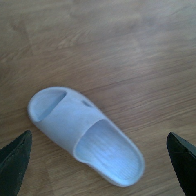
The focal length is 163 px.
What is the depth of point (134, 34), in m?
0.436
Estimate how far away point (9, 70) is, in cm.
36.2
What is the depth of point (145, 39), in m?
0.437
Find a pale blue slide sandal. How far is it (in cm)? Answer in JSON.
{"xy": [66, 114], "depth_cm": 28.6}
